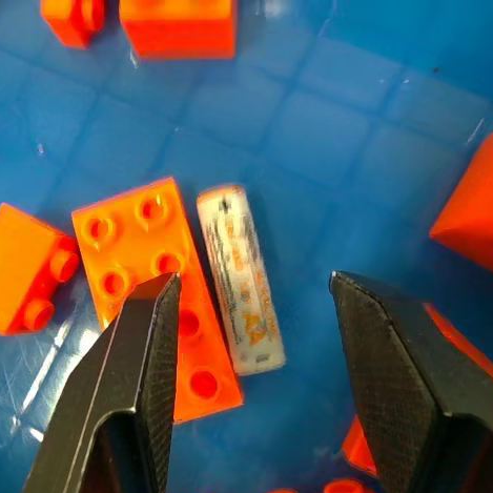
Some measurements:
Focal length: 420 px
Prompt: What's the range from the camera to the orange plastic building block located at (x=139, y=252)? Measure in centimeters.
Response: around 11.6 centimeters

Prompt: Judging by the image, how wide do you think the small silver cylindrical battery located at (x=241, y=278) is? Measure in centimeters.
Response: around 1.4 centimeters

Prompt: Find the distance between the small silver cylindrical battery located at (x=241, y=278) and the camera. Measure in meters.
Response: around 0.112 meters

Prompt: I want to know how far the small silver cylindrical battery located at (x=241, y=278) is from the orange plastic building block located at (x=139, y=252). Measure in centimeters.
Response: around 2.9 centimeters

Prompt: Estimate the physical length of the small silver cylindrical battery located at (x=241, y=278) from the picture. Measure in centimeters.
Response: around 5.1 centimeters

